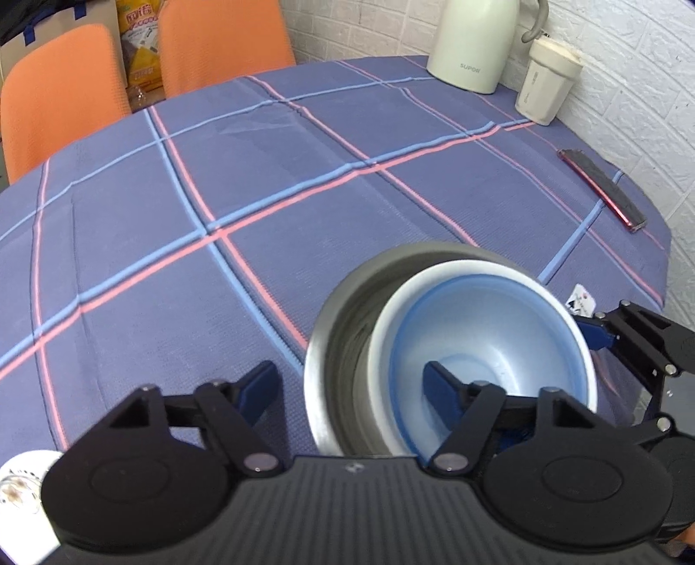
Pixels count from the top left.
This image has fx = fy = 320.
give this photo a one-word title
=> tabletop
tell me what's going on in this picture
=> a black gripper is at a pale blue and white bowl or cup sitting inside a grey one on a blue checked tablecloth, with orange chairs and a cream jug in the background.
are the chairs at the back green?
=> no, they're orange.
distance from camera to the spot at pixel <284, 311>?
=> ~17.8 centimeters
